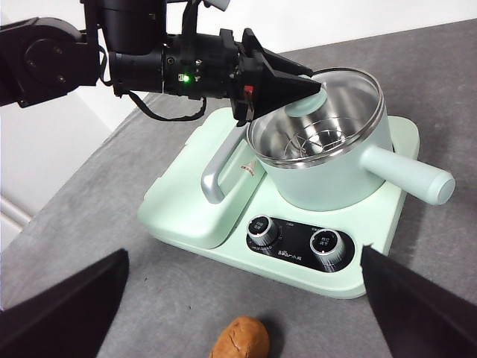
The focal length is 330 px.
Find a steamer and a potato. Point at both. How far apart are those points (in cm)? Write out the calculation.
Steamer: at (336, 180), depth ≈ 35.6 cm
Potato: at (240, 339), depth ≈ 34.6 cm
Offset in the image plane ≈ 19.3 cm
Depth offset = 35.6 − 34.6 = 1.0 cm
Straight-line distance = √(offset in the image plane² + depth offset²) = √(19.3² + 1.0²) = 19.3 cm
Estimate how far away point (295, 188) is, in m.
0.38
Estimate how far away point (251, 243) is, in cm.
40.9
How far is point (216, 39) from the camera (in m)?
0.32
